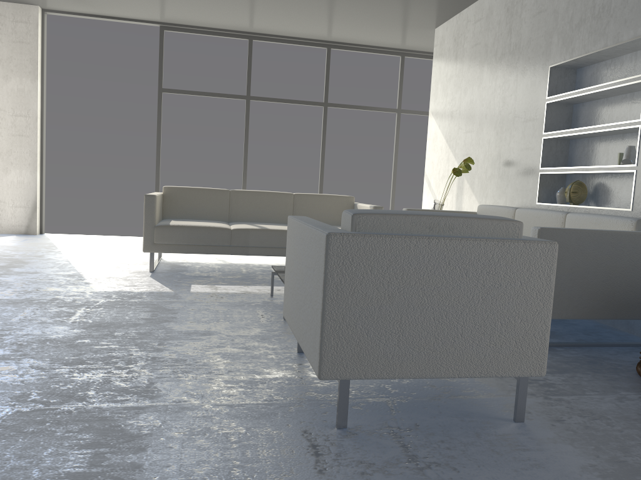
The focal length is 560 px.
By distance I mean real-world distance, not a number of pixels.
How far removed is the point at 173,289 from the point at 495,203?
2.70 m

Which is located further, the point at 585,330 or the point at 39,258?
the point at 39,258

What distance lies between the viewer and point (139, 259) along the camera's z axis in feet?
15.9

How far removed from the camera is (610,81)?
3655mm

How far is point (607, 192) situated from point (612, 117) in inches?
19.3

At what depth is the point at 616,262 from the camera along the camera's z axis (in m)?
2.70

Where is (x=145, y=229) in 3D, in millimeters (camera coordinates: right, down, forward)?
(-1318, -83, 4183)

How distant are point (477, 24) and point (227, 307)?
361 cm

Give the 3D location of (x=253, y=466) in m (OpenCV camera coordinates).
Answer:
(-0.17, 0.58, 1.42)

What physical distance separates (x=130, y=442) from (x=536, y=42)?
155 inches

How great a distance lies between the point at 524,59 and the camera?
428 centimetres

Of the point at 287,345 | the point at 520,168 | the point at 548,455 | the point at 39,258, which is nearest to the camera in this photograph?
the point at 548,455

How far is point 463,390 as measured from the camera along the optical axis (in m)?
2.06

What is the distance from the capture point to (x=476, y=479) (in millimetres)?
1422

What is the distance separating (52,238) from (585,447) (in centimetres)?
576

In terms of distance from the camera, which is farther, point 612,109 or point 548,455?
point 612,109

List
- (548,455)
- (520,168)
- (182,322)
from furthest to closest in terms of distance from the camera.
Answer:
(520,168), (182,322), (548,455)

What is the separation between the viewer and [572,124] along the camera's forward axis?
13.2ft

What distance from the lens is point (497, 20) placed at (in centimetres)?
470

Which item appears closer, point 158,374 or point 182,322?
point 158,374

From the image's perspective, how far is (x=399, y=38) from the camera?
255 inches

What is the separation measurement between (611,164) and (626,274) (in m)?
1.18

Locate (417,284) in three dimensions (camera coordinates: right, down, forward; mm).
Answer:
(290, 134, 1656)
